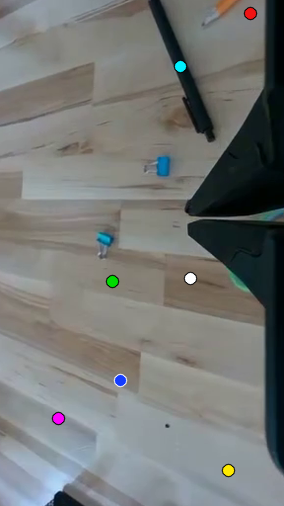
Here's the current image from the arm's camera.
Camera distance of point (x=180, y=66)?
9.7 inches.
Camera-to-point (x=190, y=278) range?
10.0 inches.
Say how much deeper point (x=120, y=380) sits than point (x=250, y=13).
2.9 inches.
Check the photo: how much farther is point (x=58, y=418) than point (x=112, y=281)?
1.8 inches.
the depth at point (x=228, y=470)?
9.5 inches.
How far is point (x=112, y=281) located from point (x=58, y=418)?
6.6 inches.
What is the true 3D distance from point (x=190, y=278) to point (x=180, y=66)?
6.6 inches.
